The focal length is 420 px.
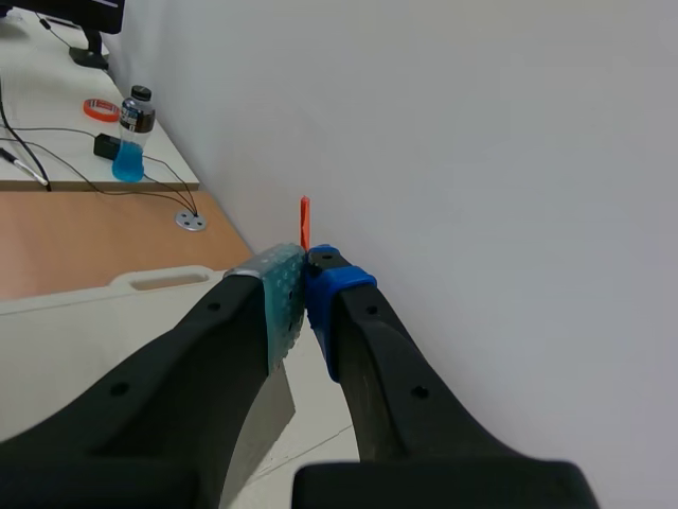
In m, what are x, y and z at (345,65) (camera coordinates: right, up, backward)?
(0.001, 0.332, -0.732)

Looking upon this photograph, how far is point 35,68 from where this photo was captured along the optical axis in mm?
1176

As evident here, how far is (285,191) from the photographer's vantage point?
89.4cm

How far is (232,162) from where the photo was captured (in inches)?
40.16

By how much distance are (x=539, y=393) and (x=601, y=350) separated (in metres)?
0.108

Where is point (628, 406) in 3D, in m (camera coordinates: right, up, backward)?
(0.348, -0.189, -0.502)

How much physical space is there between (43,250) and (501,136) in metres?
0.802

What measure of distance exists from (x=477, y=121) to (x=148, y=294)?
0.497 metres

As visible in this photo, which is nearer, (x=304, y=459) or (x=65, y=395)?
(x=65, y=395)

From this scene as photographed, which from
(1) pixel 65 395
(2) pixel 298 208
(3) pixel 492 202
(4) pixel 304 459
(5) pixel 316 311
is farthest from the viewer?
(2) pixel 298 208

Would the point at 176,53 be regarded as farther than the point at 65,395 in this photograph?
Yes

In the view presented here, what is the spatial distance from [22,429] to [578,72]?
0.681 metres

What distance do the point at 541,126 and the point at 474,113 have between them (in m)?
0.097

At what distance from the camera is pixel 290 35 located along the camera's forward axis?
32.17 inches

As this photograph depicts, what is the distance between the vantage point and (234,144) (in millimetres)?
1001

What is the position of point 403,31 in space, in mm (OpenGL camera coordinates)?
(91, 346, -645)

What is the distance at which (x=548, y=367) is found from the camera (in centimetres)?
56.3

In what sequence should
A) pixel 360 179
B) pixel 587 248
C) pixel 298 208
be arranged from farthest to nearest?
1. pixel 298 208
2. pixel 360 179
3. pixel 587 248

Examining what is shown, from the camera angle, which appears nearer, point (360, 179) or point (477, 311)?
point (477, 311)

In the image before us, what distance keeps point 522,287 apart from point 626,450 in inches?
9.13

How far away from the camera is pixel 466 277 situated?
2.067 feet

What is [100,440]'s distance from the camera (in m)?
0.054

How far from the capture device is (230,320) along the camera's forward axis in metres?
0.086
